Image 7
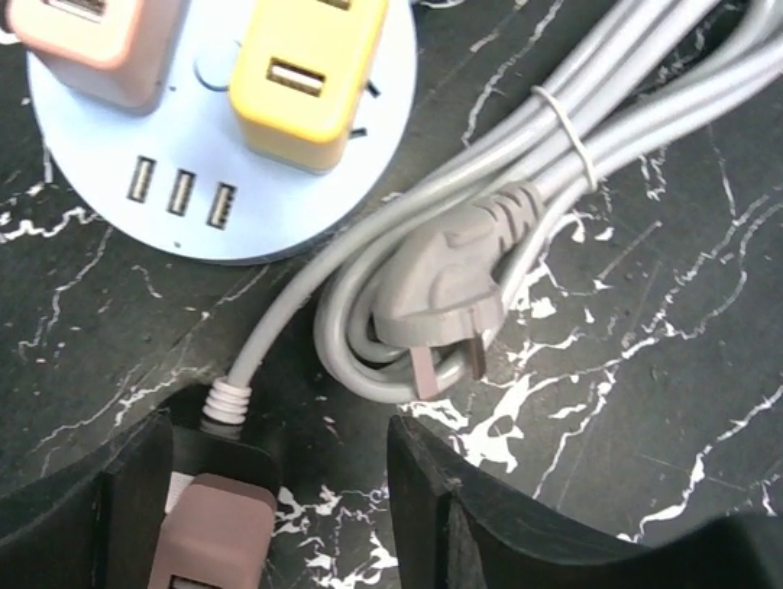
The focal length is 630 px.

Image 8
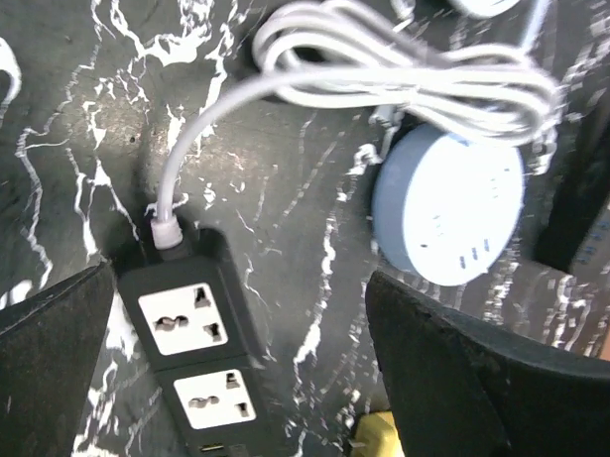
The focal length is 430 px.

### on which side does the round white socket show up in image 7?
left

